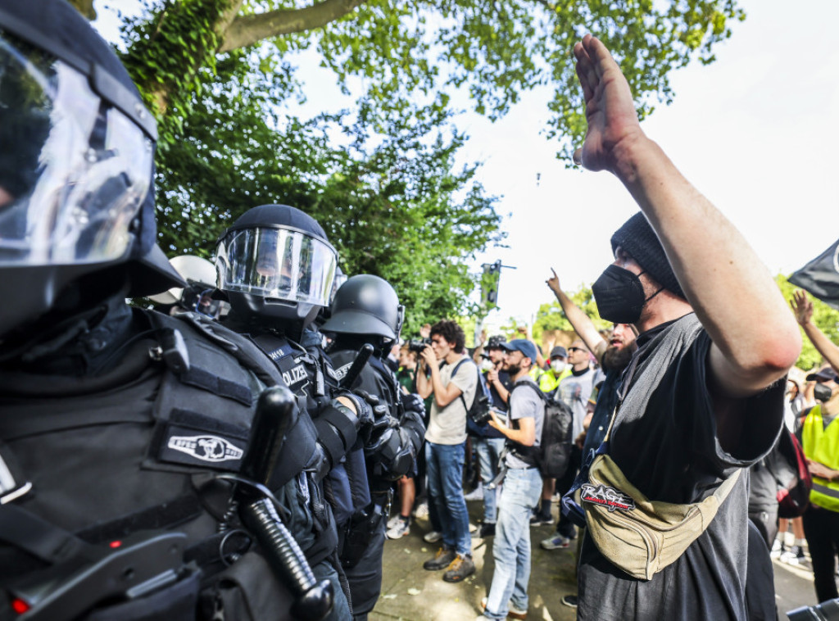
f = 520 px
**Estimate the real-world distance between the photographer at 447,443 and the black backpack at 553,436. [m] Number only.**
0.64

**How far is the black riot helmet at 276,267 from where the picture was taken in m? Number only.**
1.42

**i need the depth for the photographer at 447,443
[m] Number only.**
2.92

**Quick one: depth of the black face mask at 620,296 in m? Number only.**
1.28

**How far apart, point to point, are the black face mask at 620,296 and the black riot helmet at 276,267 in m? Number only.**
0.90

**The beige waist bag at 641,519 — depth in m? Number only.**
1.03

